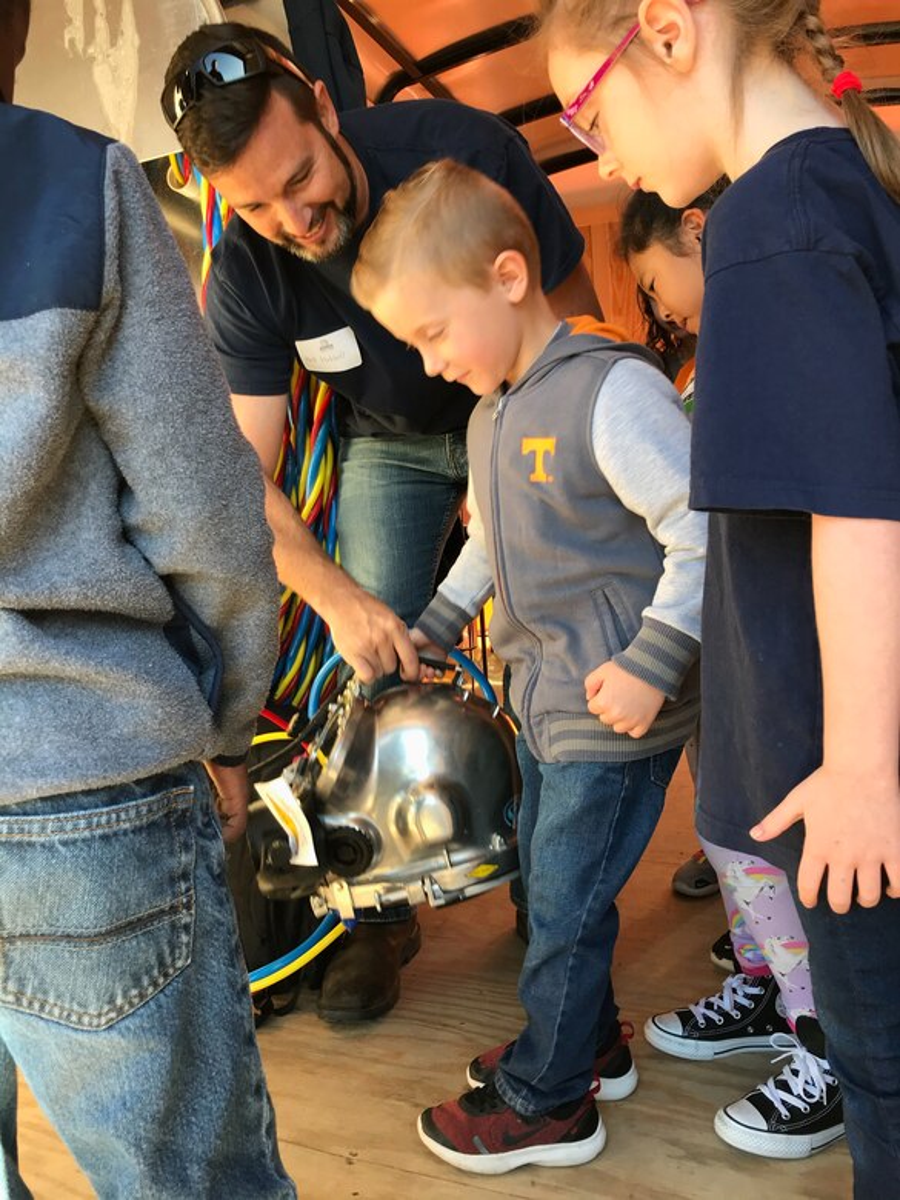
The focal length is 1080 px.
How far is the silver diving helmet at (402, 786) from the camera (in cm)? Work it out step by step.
Edge pixels: (254, 806), (519, 806)
Actual size across the view: about 28.2 cm
Apparent size = 519 - 254 = 265 px
Depth = focal length * actual size / apparent size = 1080 * 28.2 / 265 = 114.9 cm
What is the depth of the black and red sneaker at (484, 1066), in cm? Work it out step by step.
Edge pixels: (468, 1086), (633, 1056)
Actual size across the view: about 19.2 cm
Apparent size = sqrt((633 - 468)^2 + (1086 - 1056)^2) = 168 px
Depth = focal length * actual size / apparent size = 1080 * 19.2 / 168 = 123.4 cm
